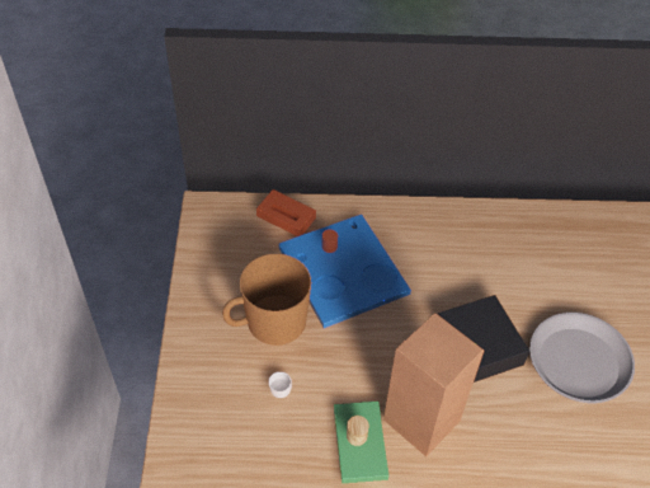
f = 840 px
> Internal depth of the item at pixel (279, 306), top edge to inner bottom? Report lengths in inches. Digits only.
3.6
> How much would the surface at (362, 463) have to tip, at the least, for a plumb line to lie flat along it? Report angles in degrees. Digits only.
90
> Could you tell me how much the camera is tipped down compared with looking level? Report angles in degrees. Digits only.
52
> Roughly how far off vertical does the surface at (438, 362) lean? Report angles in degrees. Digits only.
90
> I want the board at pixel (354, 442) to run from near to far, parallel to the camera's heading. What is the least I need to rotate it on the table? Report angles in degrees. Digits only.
7
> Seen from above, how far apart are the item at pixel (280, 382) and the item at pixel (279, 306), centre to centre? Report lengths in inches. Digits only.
4.4
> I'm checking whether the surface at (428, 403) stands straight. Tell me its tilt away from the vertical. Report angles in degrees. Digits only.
0
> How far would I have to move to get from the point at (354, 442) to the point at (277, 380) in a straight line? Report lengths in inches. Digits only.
5.7
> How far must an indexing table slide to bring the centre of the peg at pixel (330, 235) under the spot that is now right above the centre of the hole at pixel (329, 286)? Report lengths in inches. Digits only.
3.0
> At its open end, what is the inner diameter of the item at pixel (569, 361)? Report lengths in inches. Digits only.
5.5
